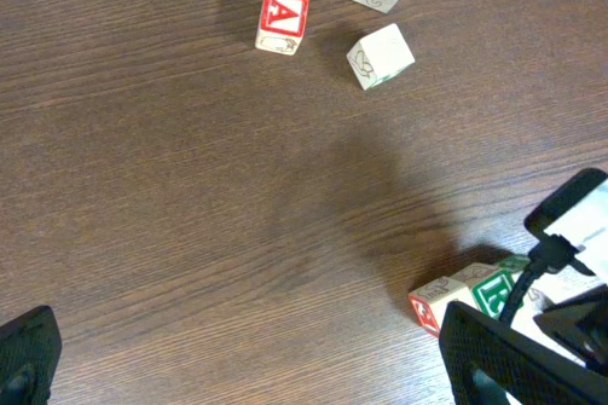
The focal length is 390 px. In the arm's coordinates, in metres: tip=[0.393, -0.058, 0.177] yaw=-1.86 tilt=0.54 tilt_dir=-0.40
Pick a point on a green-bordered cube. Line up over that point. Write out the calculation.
Green-bordered cube: pixel (488, 282)
Where the gripper would land: (233, 257)
Gap right in the picture ≈ 0.173 m
Gap up in the picture ≈ -0.014 m
Picture right, in the arm's axes = (cos(yaw), sin(yaw)) = (cos(-1.86), sin(-1.86)) = (-0.285, -0.958)
Picture up, in the arm's axes = (-sin(yaw), cos(yaw)) = (0.958, -0.285)
Move = gap right × picture right + gap up × picture up = 0.173 × (-0.285, -0.958) + (-0.014) × (0.958, -0.285) = (-0.063, -0.162) m
New position = tip + move = (0.393, -0.058) + (-0.063, -0.162) = (0.330, -0.220) m
Length of the move = √((-0.063)² + (-0.162)²) = 0.174 m
Lined up already (within 0.02 m)? 0.174 ≥ 0.02, so no
